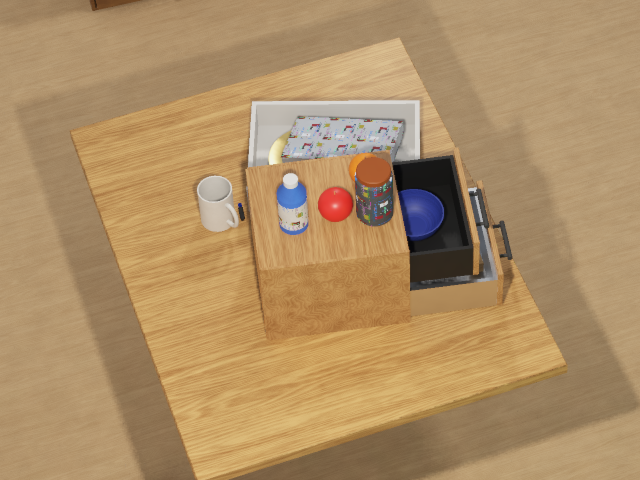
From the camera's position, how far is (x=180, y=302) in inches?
181.16

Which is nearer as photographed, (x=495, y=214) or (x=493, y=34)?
(x=495, y=214)

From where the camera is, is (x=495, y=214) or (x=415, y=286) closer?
(x=415, y=286)

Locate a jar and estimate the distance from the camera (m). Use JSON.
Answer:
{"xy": [374, 191], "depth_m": 4.299}

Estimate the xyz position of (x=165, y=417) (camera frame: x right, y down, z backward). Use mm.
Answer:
(-386, 443, -5337)

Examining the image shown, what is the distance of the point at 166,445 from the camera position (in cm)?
528.6

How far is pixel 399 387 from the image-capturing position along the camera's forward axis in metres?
4.444

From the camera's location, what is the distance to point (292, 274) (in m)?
4.360

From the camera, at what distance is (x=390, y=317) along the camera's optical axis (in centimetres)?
452.2

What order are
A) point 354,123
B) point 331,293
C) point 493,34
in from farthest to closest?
1. point 493,34
2. point 354,123
3. point 331,293

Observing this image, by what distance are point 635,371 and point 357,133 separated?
3.564 ft

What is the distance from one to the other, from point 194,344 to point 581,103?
5.935 ft

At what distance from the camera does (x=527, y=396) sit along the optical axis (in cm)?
533.2

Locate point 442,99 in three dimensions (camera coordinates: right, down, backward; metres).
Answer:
(0.341, -0.391, -5.951)

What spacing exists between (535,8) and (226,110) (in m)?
1.521

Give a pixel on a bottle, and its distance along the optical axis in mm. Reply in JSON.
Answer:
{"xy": [292, 206], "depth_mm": 4317}

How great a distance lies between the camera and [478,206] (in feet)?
15.116

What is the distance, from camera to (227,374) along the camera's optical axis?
14.702ft

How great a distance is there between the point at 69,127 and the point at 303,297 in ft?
5.610
